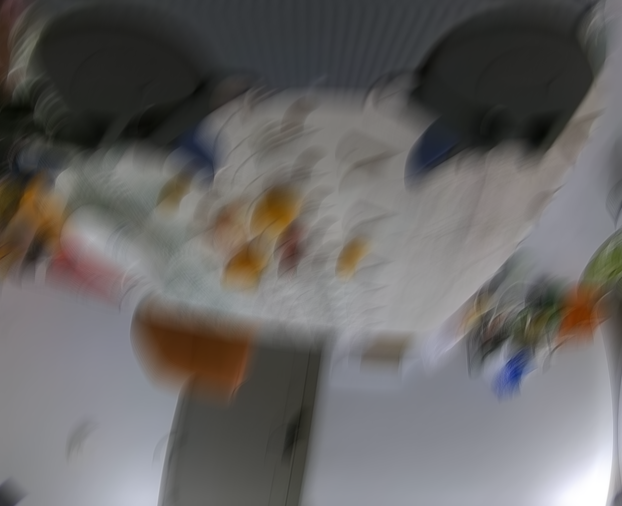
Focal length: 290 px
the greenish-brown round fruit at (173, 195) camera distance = 28.4 cm
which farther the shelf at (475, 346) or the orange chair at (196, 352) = The shelf
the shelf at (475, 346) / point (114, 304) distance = 212.6 cm
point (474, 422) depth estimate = 138.5 cm
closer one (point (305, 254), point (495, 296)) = Point (305, 254)
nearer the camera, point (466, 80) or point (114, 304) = Point (466, 80)
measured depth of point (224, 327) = 85.6 cm
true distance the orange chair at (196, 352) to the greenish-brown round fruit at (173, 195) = 78.8 cm
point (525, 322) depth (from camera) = 150.0 cm
